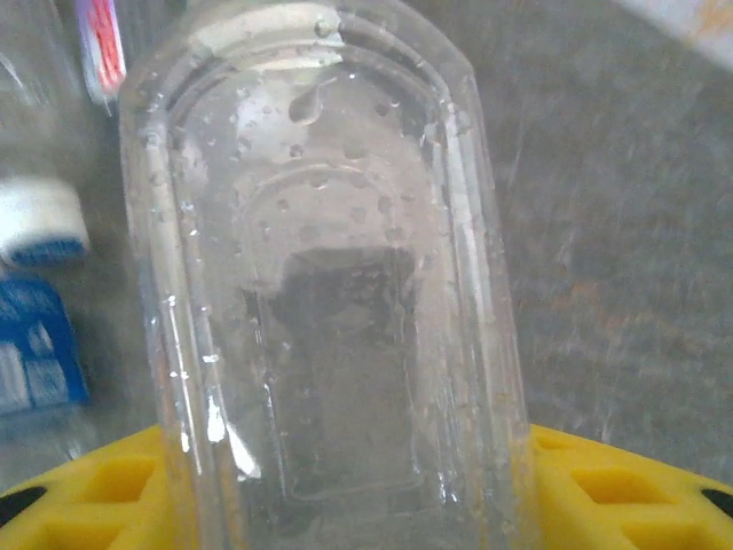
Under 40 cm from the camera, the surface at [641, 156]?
Yes.
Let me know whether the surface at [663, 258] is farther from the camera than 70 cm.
No.
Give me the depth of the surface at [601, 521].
Depth: 5.7 cm.
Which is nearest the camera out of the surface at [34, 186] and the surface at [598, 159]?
The surface at [34, 186].
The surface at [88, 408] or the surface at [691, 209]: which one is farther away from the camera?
It would be the surface at [691, 209].
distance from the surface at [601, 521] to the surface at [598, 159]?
Roughly 29.5 cm.
